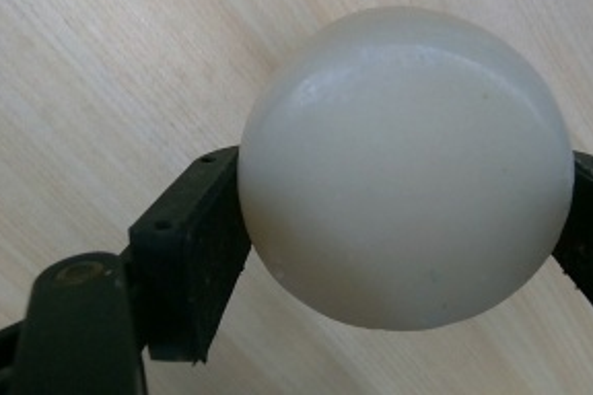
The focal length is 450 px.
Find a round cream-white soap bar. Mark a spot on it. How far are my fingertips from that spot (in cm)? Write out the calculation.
Where the fingertips would meet: at (392, 173), depth ≈ 11.2 cm
Round cream-white soap bar: at (404, 180), depth ≈ 7.7 cm
Ahead = object depth - fingertip depth = 7.7 - 11.2 = -3.5 cm
Right of the fingertips ≈ -0.1 cm
Down from the fingertips ≈ -0.1 cm
Total distance = √(ahead² + right² + down²) = √((-3.5)² + (-0.1)² + (-0.1)²) = 3.5 cm
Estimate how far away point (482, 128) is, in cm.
7.5
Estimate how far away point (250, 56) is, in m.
0.149
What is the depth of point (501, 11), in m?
0.153
